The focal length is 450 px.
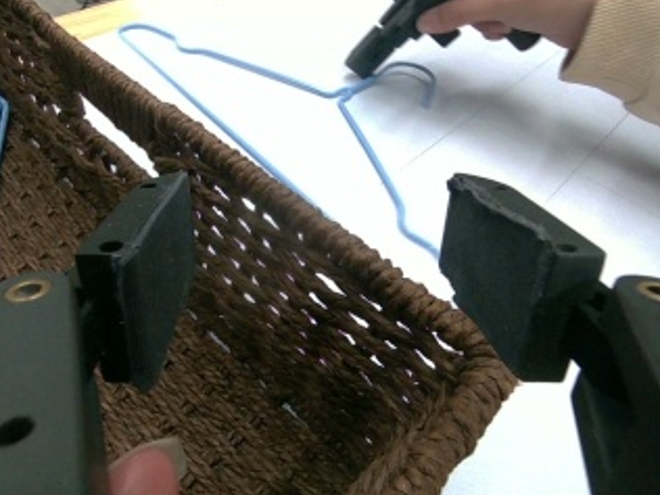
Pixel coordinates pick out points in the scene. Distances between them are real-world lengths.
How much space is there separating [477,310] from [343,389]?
79mm

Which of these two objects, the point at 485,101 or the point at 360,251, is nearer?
the point at 360,251

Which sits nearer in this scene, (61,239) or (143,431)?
(143,431)

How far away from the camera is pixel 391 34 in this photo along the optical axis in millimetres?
369

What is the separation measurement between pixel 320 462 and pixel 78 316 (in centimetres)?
16.1

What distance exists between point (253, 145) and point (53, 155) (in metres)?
0.14

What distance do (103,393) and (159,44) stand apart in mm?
332

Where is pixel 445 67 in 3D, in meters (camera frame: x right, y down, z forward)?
(0.111, -0.174, 0.449)

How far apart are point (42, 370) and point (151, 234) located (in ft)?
0.11

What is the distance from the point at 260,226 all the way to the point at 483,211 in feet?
0.27

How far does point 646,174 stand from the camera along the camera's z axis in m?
0.38

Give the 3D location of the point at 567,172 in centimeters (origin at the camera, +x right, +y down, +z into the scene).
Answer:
(18.3, -5.8, 36.9)

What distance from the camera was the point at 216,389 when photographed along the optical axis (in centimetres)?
21.1

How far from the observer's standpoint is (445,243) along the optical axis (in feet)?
0.40

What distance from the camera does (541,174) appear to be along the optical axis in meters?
0.36

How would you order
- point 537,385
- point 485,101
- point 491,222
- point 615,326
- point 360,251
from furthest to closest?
point 485,101
point 537,385
point 360,251
point 491,222
point 615,326

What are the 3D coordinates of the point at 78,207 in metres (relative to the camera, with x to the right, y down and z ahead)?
(-0.156, -0.025, 0.265)

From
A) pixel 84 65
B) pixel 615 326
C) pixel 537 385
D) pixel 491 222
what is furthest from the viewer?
pixel 537 385

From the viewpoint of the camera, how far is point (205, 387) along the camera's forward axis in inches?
8.30

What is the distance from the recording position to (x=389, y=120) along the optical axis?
37.8 centimetres

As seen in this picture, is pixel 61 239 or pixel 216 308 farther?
pixel 61 239

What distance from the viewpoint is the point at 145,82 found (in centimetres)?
36.2

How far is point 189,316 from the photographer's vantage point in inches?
9.14
